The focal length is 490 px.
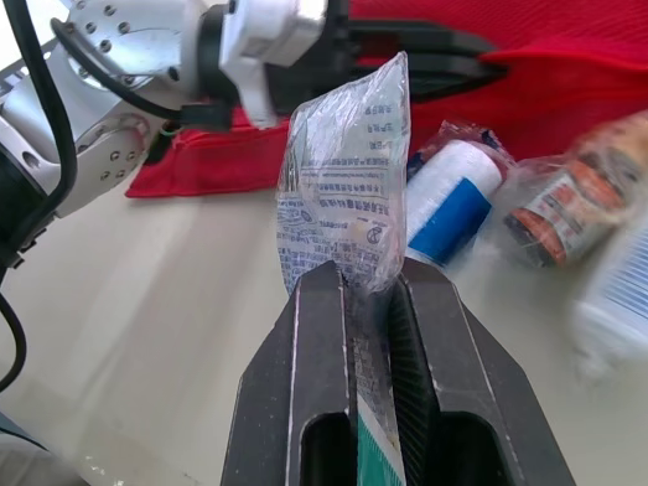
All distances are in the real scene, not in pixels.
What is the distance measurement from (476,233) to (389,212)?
15.2 cm

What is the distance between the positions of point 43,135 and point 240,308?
0.14 meters

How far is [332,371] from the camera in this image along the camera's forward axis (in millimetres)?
62

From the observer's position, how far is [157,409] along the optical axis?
278 mm

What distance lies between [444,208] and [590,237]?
0.06 meters

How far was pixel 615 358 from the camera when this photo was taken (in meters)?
0.17

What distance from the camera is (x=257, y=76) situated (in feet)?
0.67

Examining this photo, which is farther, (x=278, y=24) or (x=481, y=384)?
(x=278, y=24)

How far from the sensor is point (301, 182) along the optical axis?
107 mm

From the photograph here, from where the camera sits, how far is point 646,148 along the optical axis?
7.35 inches

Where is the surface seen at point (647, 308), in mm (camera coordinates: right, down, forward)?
(109, 22, 163)

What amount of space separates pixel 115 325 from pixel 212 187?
0.12m

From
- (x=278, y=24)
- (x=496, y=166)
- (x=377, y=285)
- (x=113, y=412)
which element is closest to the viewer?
(x=377, y=285)

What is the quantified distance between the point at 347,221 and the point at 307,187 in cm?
1.7

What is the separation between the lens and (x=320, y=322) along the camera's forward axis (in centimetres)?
6.9

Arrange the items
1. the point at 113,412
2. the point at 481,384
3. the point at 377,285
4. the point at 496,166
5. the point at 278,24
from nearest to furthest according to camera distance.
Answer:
the point at 481,384
the point at 377,285
the point at 278,24
the point at 496,166
the point at 113,412

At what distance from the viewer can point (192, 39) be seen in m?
0.23

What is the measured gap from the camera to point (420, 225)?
0.723 feet

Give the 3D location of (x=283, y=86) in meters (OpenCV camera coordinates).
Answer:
(-0.019, -0.070, 0.216)

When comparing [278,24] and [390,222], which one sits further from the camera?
[278,24]

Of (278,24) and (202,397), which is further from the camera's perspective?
(202,397)

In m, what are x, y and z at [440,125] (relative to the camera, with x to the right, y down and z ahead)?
(0.061, -0.061, 0.254)

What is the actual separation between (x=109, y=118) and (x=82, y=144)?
1.9 cm
